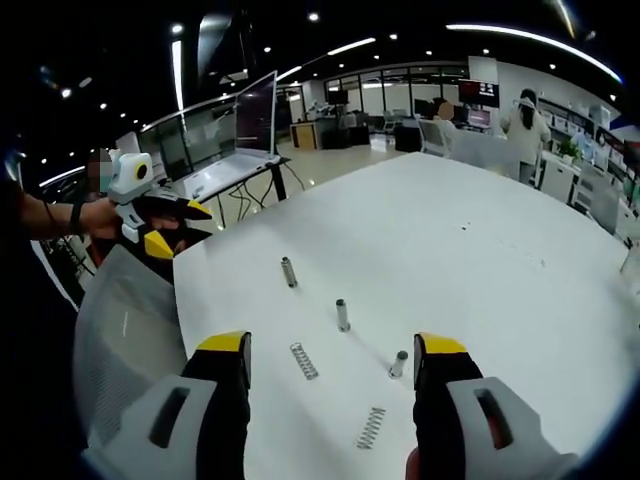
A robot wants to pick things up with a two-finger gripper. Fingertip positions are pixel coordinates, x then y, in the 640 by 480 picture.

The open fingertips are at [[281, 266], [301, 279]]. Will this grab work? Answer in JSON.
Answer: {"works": true}

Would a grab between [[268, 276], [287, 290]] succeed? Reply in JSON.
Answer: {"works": false, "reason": "misses"}

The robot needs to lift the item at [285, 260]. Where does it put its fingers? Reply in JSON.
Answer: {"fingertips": [[274, 276], [304, 271]]}

